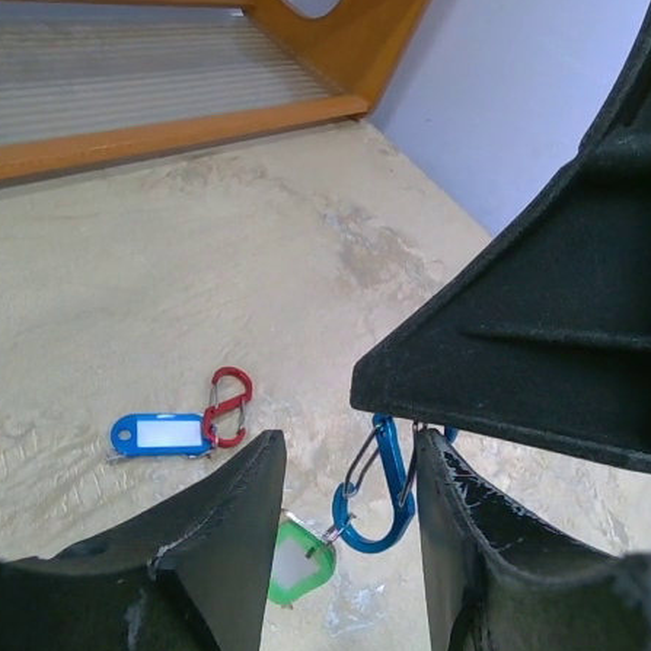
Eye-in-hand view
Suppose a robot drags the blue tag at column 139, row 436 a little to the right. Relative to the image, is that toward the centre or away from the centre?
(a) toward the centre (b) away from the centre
a
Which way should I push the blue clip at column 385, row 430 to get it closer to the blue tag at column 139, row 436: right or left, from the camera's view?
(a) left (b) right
a
